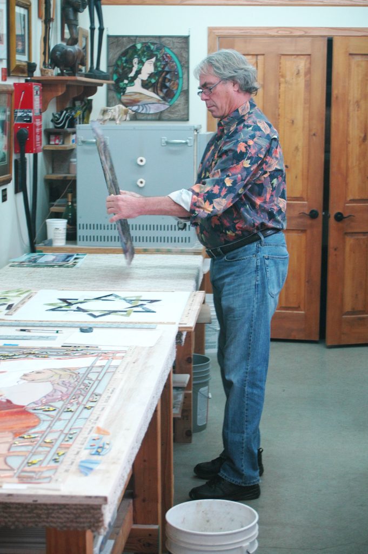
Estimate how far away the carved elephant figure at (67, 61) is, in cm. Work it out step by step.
Edges: (50, 59), (84, 59)
True span ≈ 18.9 cm
Span in pixels = 84 − 50 = 34 px
Focal length ≈ 710 px
Distance = focal length × true span ÷ span in pixels = 710 × 18.9 ÷ 34 = 394.7 cm
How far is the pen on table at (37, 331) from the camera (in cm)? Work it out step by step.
Edges: (19, 331), (61, 331)
True span ≈ 13.5 cm
Span in pixels = 61 − 19 = 42 px
Distance = focal length × true span ÷ span in pixels = 710 × 13.5 ÷ 42 = 228.2 cm
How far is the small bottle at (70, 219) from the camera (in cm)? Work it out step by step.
Edges: (69, 192), (70, 241)
True span ≈ 27.0 cm
Span in pixels = √((70 − 69)² + (241 − 192)²) = 49 px
Distance = focal length × true span ÷ span in pixels = 710 × 27.0 ÷ 49 = 391.2 cm
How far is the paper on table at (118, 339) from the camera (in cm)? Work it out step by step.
Edges: (66, 338), (159, 337)
True span ≈ 28.3 cm
Span in pixels = √((159 − 66)² + (338 − 337)²) = 93 px
Distance = focal length × true span ÷ span in pixels = 710 × 28.3 ÷ 93 = 216.1 cm
